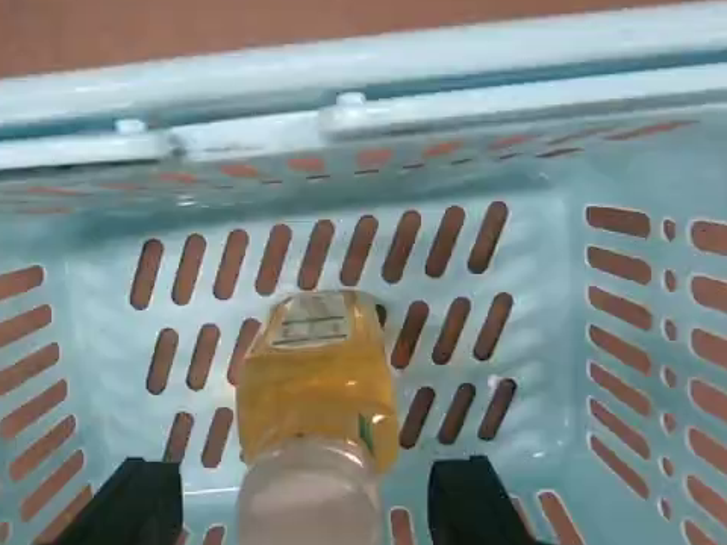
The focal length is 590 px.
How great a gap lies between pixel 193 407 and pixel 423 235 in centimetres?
15.4

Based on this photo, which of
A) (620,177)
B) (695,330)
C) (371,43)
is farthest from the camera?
(620,177)

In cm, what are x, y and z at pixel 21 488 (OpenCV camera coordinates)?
(-14.8, 9.3, 24.5)

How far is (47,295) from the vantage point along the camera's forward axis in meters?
0.279

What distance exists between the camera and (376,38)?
114 millimetres

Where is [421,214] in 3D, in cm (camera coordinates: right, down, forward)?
(2.9, -2.9, 29.6)

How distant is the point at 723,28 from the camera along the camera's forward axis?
0.370 ft

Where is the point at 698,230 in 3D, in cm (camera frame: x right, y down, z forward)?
(11.3, -1.4, 20.0)

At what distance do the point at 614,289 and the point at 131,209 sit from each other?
0.755 ft

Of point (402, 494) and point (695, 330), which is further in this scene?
point (402, 494)

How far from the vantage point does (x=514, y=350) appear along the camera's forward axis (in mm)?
311

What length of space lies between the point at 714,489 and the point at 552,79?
17.2 cm

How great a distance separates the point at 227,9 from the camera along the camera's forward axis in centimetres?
27.7

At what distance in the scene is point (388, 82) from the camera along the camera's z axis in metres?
0.115

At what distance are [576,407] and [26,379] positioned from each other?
27.0 centimetres

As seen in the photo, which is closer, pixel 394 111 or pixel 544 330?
pixel 394 111

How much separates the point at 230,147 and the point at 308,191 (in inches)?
6.37

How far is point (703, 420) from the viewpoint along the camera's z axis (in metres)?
0.211

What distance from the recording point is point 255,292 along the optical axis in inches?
11.86

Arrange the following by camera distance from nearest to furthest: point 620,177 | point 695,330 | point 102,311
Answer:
point 695,330, point 620,177, point 102,311

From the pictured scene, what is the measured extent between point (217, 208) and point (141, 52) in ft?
0.268

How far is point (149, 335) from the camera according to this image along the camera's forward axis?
0.992ft

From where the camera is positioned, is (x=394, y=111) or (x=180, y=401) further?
(x=180, y=401)
